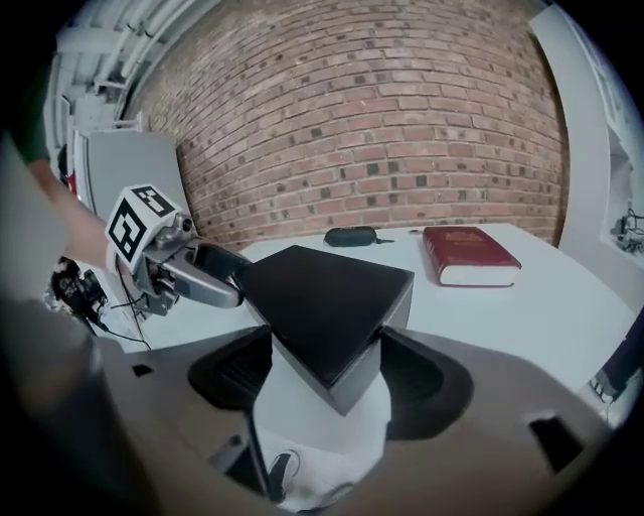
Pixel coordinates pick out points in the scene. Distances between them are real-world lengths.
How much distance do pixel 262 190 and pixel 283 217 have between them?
156mm

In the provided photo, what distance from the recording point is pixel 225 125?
51.5 centimetres

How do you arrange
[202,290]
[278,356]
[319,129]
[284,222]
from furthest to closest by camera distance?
[284,222], [319,129], [278,356], [202,290]

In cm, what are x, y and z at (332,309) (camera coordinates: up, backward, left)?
(-4.0, -10.2, -0.5)

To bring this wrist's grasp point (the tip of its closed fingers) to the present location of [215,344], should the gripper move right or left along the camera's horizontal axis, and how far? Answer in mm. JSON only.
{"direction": "left", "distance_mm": 41}

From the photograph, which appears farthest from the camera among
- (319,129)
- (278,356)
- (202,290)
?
(319,129)

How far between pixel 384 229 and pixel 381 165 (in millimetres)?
240

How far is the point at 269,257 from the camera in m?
0.229

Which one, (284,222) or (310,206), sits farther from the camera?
(284,222)

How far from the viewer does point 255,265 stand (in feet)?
0.699

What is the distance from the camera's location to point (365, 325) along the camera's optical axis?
0.293 feet

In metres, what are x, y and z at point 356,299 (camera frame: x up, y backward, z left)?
(-0.034, -0.107, -0.023)

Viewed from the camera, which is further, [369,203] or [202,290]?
[369,203]

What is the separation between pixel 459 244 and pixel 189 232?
0.477 metres

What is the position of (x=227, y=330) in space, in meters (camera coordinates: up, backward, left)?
(-0.139, -0.229, 0.176)

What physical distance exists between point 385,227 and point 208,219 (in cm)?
96.8

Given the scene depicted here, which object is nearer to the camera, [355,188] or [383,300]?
[383,300]

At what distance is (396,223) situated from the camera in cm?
56.6

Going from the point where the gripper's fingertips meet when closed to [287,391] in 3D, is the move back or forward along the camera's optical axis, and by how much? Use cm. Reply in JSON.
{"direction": "forward", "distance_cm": 2.5}

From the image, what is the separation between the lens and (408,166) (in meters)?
0.468

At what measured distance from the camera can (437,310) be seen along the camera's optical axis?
191mm

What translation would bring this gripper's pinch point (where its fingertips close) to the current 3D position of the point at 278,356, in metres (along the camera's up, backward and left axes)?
(-0.086, -0.069, 0.056)

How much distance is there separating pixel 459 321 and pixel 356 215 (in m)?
0.500

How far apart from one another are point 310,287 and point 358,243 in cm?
33.0

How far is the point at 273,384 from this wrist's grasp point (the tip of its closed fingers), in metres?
0.120

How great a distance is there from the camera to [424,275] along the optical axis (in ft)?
0.889

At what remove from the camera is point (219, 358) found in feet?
0.143
